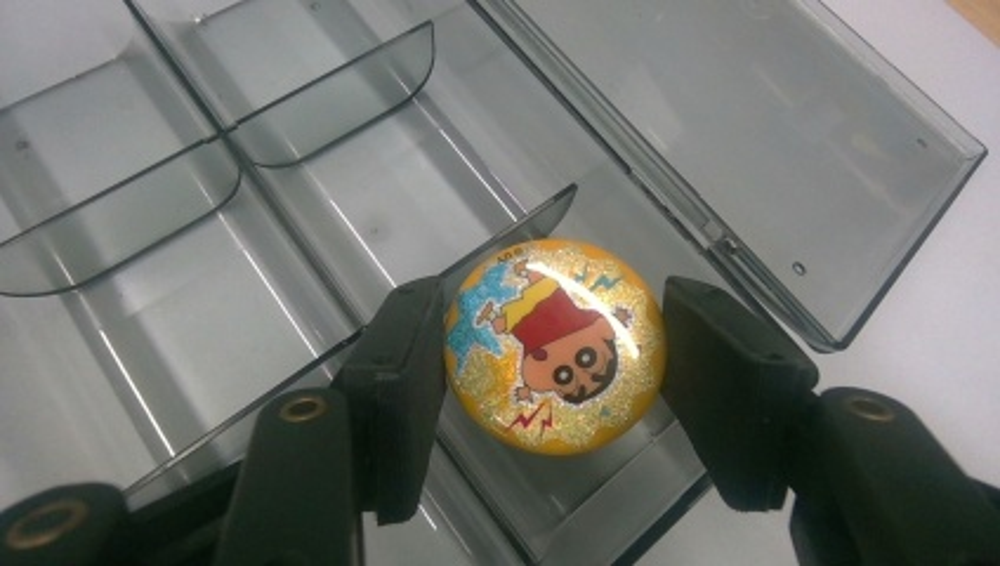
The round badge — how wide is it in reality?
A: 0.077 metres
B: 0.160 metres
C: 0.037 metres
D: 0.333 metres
C

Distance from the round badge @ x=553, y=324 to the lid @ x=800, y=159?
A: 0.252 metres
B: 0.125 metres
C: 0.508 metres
B

